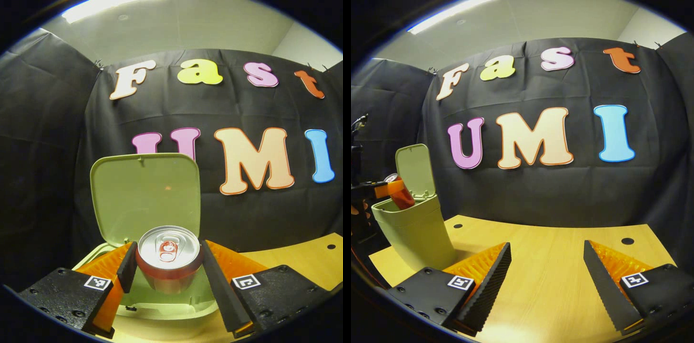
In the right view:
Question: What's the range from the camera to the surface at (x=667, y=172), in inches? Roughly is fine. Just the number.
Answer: 19

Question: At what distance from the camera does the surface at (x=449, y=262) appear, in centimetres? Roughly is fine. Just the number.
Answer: 41

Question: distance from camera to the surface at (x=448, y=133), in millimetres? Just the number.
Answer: 912

